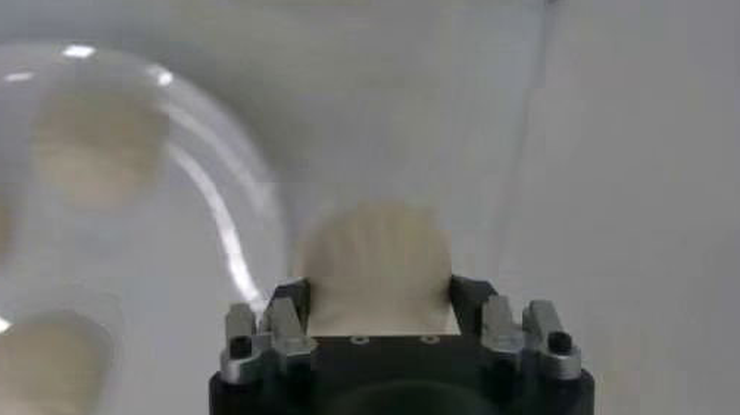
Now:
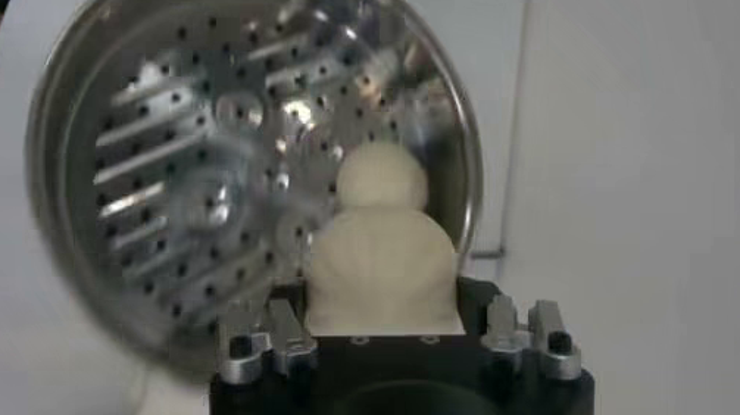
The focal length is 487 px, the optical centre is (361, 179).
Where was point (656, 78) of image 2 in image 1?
out of view
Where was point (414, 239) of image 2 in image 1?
moved
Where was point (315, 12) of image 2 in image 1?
out of view
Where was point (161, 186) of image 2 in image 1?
out of view
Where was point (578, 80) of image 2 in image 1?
out of view
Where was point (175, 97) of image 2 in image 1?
out of view
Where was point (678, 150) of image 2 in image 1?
out of view
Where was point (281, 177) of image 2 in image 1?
out of view
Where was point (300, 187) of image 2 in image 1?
out of view
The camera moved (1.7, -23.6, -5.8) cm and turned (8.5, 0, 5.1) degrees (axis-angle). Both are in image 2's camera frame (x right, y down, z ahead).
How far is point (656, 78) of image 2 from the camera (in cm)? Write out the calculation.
In image 1: out of view, so can't triangulate
Depth by eye ~ 49.0 cm
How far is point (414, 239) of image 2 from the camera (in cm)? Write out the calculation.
In image 1: it moved, so can't triangulate
Depth by eye ~ 23.1 cm
